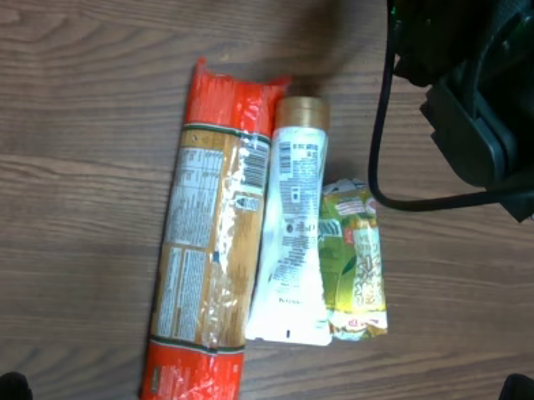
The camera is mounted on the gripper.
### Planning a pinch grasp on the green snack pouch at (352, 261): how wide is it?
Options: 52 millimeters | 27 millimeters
52 millimeters

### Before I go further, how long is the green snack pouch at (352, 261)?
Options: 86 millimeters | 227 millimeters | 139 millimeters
139 millimeters

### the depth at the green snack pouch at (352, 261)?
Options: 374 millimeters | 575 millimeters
374 millimeters

